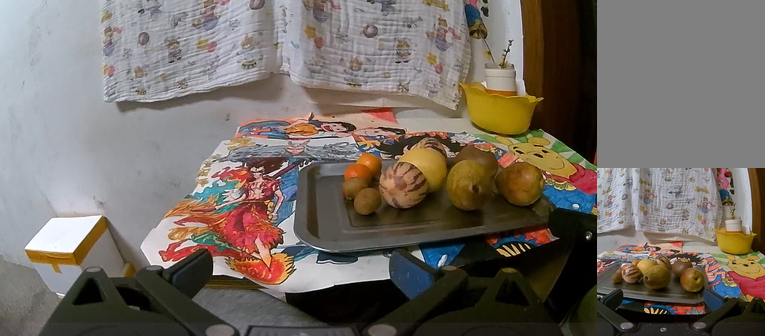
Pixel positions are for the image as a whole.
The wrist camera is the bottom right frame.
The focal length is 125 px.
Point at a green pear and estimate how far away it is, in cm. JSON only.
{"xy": [657, 279], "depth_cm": 25.4}
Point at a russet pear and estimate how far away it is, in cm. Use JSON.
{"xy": [692, 280], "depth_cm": 23.4}
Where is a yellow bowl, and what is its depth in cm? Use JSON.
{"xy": [735, 240], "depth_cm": 44.3}
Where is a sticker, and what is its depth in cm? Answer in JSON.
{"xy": [683, 260], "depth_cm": 32.8}
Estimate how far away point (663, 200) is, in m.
0.60
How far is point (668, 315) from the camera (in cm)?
19.8
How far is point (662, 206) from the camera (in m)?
0.61
